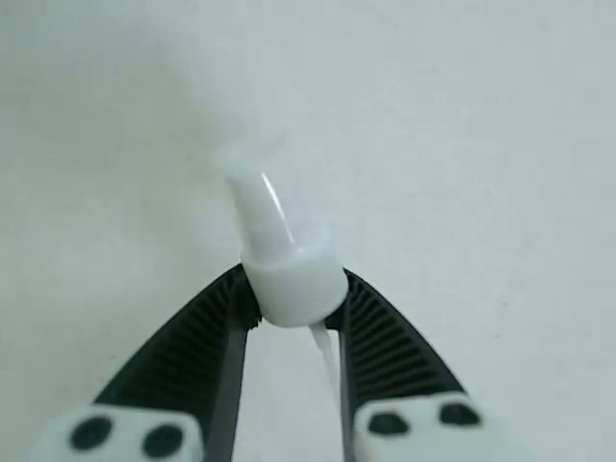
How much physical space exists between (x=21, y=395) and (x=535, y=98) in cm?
23.9

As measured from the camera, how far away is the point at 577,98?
0.601 feet

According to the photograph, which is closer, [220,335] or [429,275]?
[220,335]

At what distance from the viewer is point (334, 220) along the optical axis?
17.8cm

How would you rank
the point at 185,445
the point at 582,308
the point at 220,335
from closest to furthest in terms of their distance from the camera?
1. the point at 185,445
2. the point at 220,335
3. the point at 582,308

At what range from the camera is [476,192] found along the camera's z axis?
0.19 meters

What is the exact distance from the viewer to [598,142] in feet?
0.62

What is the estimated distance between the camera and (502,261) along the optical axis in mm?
196

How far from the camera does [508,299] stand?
201 mm

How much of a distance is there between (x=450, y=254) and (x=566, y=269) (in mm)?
59

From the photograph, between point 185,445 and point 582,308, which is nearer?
point 185,445

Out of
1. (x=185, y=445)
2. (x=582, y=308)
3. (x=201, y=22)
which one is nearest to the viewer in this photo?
(x=185, y=445)

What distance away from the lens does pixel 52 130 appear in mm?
152

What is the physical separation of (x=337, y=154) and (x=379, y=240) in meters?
0.04

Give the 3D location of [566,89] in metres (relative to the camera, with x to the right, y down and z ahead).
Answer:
(0.105, -0.059, 0.182)

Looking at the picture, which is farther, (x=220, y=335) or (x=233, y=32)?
(x=233, y=32)

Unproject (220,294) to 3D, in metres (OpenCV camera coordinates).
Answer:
(-0.025, 0.017, 0.114)

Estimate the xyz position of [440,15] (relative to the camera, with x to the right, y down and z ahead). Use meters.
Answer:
(0.048, -0.082, 0.167)

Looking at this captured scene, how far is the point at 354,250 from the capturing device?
183 millimetres

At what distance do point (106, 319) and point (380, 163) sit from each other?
0.406 ft

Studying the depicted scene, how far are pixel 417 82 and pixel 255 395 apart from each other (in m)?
0.15

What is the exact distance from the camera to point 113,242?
0.534ft
